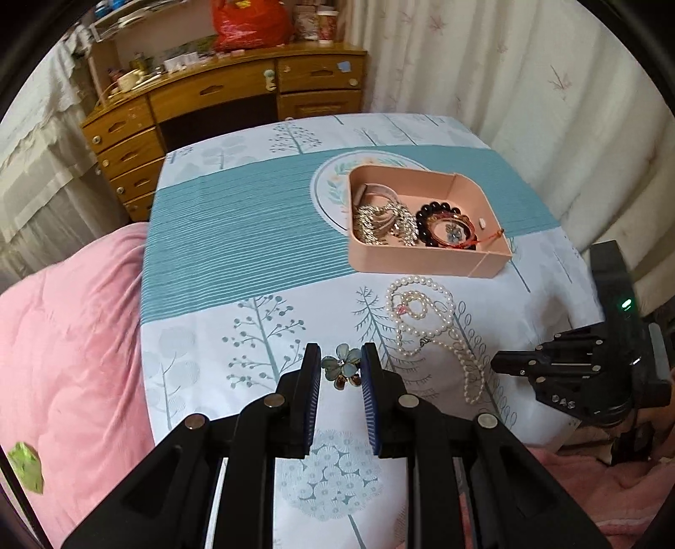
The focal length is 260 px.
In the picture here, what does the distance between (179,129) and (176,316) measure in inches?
37.96

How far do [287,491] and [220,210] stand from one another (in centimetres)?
32.1

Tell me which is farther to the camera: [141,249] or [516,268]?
[141,249]

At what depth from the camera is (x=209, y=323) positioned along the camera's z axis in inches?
9.09

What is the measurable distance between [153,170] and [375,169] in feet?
3.468

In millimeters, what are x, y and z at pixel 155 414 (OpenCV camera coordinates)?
(-172, 121, 182)

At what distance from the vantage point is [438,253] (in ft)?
0.767

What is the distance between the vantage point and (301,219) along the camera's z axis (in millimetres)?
299

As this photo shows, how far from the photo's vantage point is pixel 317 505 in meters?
0.159

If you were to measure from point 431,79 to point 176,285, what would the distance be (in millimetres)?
801

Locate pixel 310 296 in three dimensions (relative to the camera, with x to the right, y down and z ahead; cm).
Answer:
(-2.5, 0.9, 25.1)

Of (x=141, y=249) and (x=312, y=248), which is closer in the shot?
(x=312, y=248)

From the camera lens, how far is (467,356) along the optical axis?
22.7 cm

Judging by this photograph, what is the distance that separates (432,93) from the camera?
56.8cm

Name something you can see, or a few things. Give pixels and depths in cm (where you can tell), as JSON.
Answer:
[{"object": "wooden desk", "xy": [220, 97], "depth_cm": 69.8}, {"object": "green scrap", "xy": [28, 467]}, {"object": "blue flower brooch", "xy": [342, 365], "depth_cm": 12.9}, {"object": "dark bead bracelet", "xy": [439, 211]}, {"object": "pearl necklace", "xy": [443, 325]}, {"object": "pink box", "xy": [422, 262], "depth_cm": 24.9}]

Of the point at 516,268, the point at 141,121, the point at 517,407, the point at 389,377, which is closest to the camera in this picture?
the point at 389,377

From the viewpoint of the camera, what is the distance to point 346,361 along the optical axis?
0.127 m

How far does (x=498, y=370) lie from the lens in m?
0.206
